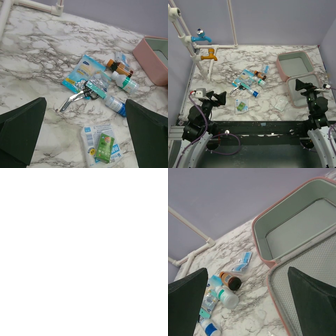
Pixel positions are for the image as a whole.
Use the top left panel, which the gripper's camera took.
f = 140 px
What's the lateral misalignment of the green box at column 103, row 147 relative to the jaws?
3.9 cm right
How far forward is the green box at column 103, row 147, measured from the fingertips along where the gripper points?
1.3 cm
